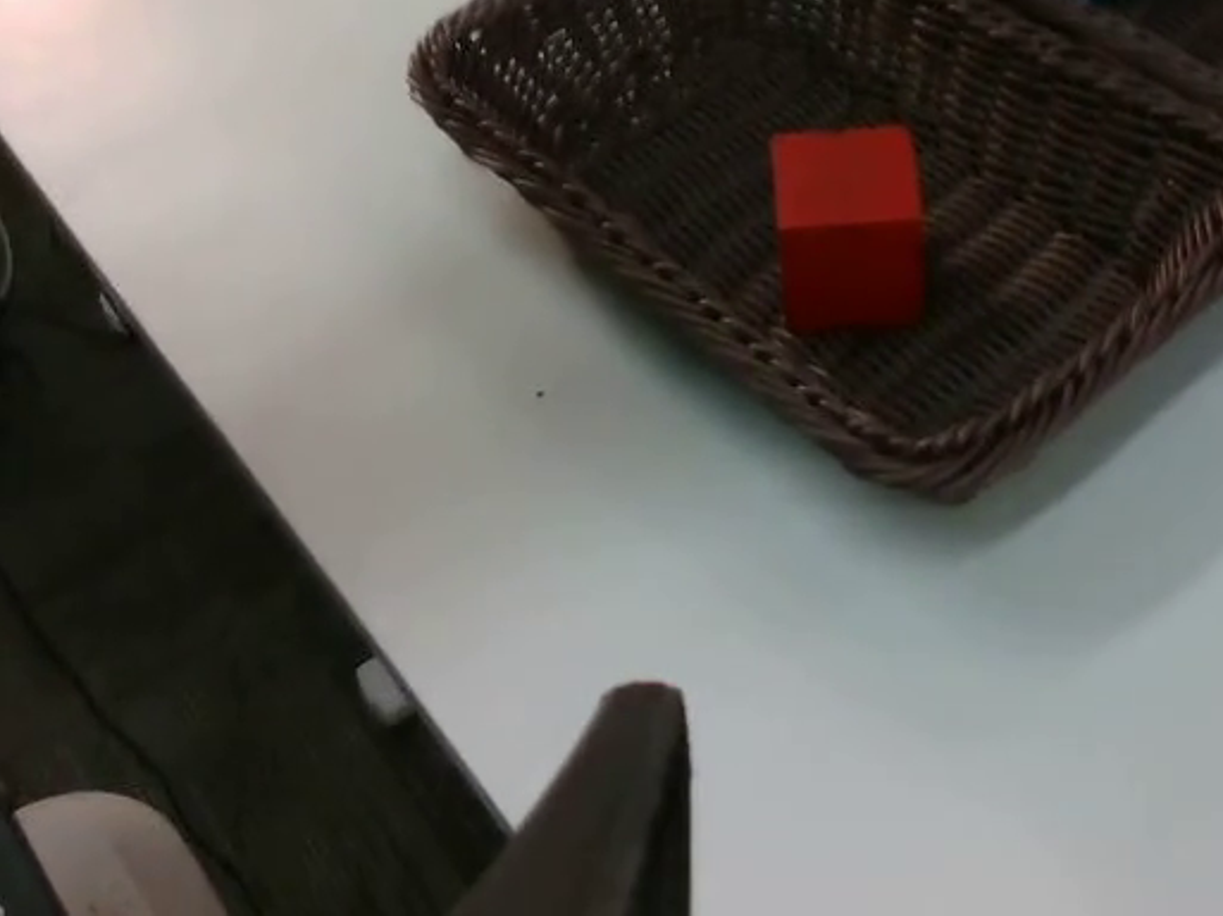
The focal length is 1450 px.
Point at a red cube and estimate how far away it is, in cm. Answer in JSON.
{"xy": [845, 187], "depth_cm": 49.0}
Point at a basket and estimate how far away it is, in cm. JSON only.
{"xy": [623, 82], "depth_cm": 60.6}
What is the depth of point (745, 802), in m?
0.41
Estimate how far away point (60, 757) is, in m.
1.25
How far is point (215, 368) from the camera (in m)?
0.53
